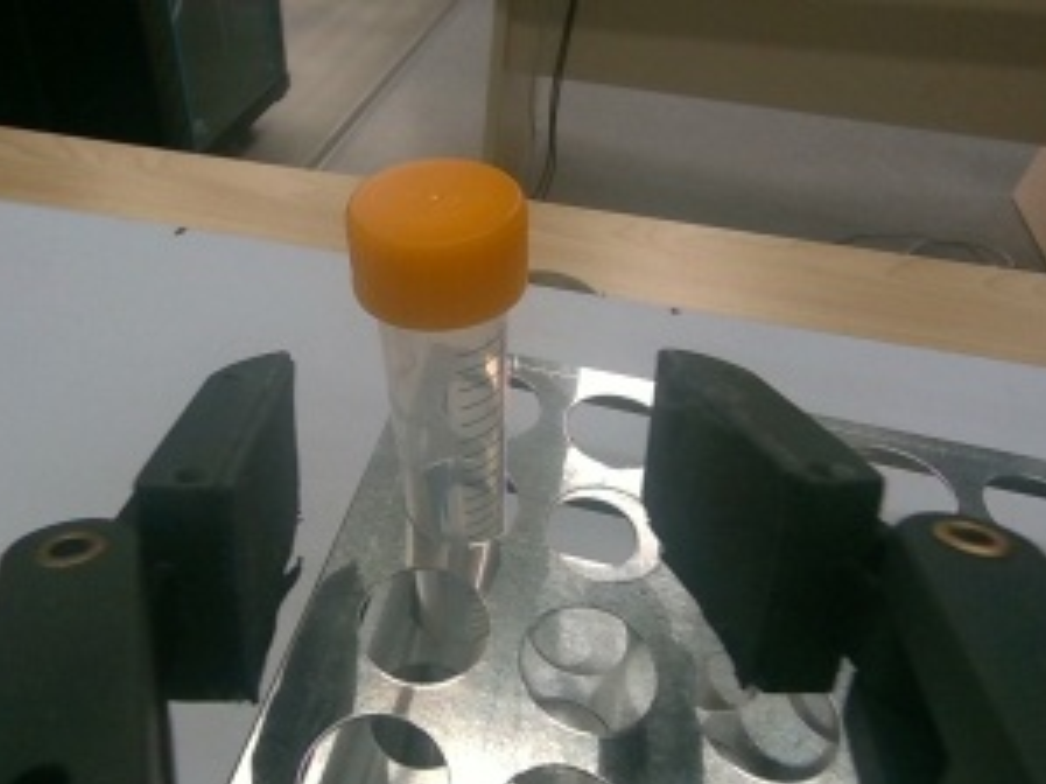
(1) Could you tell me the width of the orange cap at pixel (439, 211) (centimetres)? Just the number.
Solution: 2.0
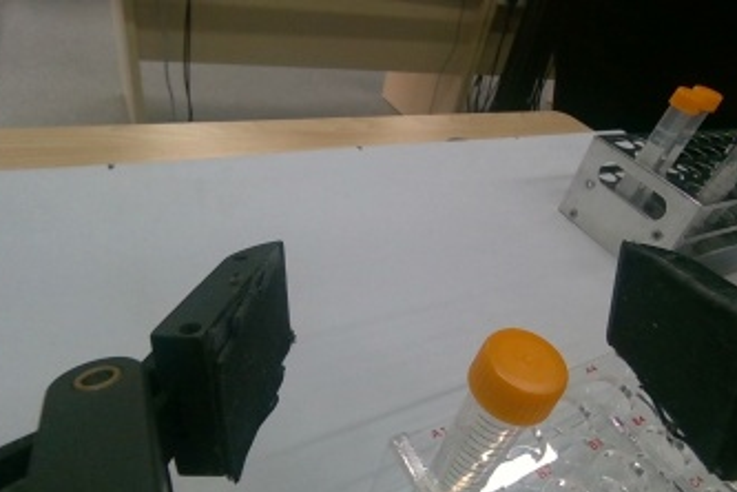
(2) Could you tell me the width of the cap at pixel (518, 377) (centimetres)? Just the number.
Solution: 2.0
